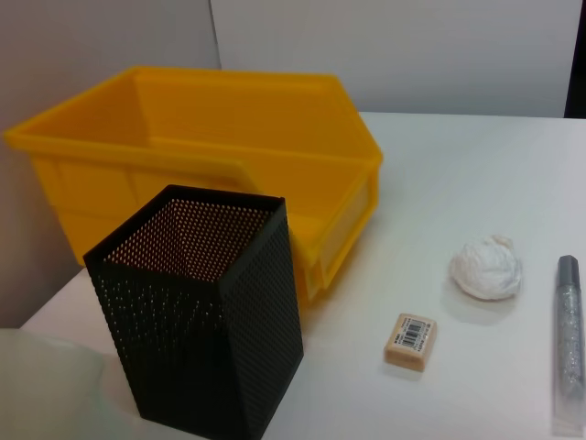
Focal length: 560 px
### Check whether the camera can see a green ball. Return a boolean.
False

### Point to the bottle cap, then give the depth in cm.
Not in this picture.

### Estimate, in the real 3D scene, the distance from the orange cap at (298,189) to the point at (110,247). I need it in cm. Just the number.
Not found.

### Give me the depth of the pen holder at (203,307). I need it in cm. Just the number.
23.7

### Out of the eraser and the point at (308,75), which is closer in?
eraser

### Find the distance between the point at (436,410) and the camera. I need it in cm. Just the number.
29.3

### I want to know how far the grey pen is from the camera. I need it in cm. Just the number.
31.4

